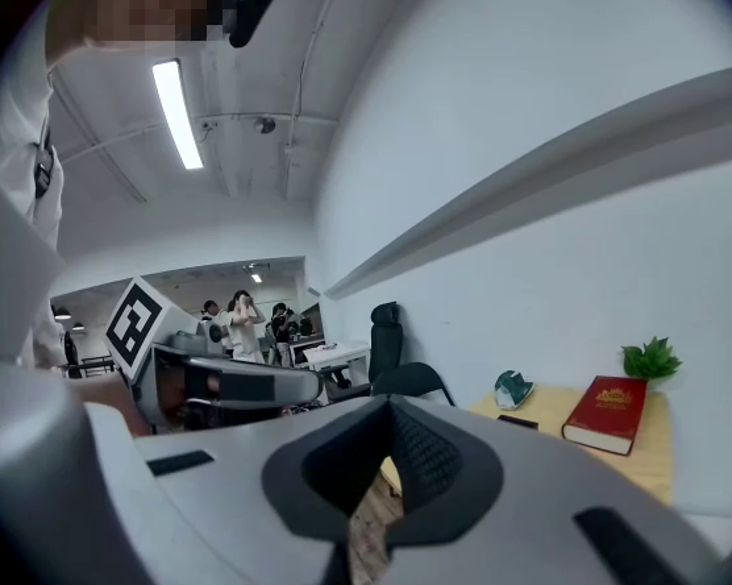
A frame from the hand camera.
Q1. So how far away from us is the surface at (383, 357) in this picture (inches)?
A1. 52.3

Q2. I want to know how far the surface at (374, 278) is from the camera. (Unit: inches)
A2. 68.6

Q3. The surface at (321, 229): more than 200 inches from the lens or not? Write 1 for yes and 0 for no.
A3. 0

